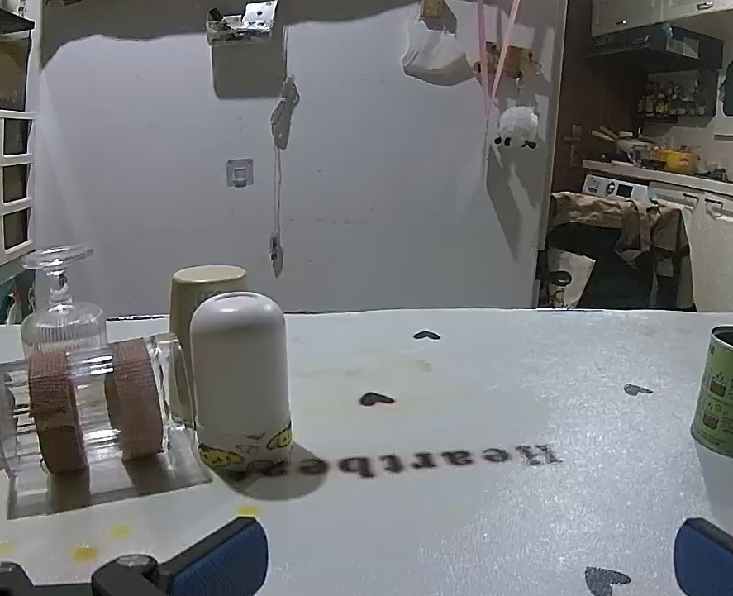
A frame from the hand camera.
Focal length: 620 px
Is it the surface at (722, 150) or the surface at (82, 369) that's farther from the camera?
The surface at (722, 150).
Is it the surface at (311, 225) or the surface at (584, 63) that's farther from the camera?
The surface at (584, 63).
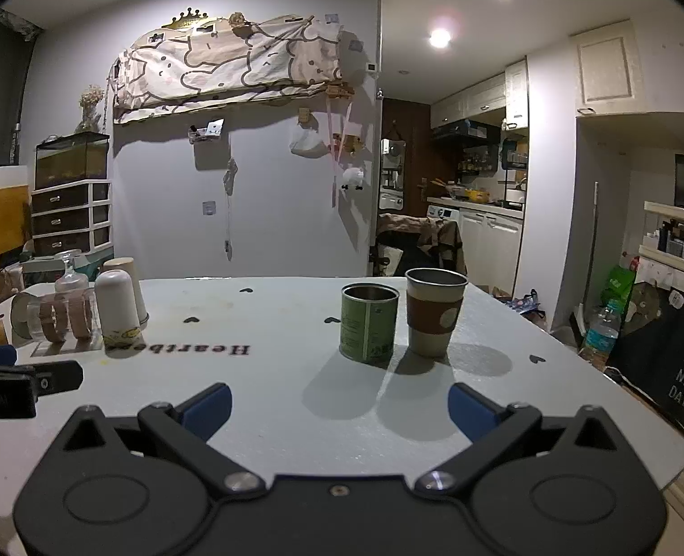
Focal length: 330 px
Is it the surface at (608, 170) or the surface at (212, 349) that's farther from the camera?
The surface at (608, 170).
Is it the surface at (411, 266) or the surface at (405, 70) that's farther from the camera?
The surface at (405, 70).
